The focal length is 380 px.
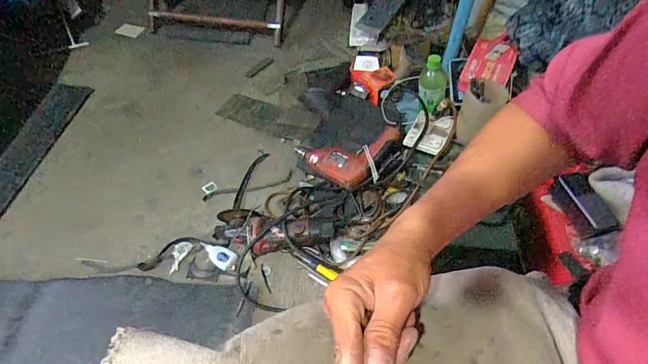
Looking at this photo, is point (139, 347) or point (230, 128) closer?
point (139, 347)

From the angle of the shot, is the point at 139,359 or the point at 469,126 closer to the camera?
the point at 139,359

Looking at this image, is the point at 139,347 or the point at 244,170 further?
the point at 244,170

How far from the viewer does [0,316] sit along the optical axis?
714 millimetres

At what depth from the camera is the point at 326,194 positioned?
85.2 centimetres

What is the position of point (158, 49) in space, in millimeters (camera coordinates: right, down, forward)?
(-493, -393, 1126)

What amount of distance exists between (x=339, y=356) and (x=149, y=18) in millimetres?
1164

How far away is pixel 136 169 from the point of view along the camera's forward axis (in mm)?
932

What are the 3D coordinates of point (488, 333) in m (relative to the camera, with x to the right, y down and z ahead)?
(0.142, 0.132, 0.329)

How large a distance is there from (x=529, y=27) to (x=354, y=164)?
424 millimetres

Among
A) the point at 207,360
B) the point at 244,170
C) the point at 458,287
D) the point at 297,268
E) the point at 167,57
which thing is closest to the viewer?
the point at 207,360

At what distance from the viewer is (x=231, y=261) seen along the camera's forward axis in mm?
803

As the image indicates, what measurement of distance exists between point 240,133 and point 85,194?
37.7cm

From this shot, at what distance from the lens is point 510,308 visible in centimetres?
35.5

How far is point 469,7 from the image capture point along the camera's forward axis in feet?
2.467

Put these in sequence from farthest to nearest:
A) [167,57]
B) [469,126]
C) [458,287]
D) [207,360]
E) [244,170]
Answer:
[167,57] → [244,170] → [469,126] → [458,287] → [207,360]

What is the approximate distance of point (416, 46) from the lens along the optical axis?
0.908 metres

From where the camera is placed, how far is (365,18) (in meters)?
0.961

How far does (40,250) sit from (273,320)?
2.283ft

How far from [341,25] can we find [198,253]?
0.700m

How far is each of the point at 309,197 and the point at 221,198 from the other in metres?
0.216

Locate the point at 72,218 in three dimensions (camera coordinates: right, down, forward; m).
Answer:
(-0.549, 0.080, 0.826)

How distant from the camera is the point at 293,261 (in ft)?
2.687
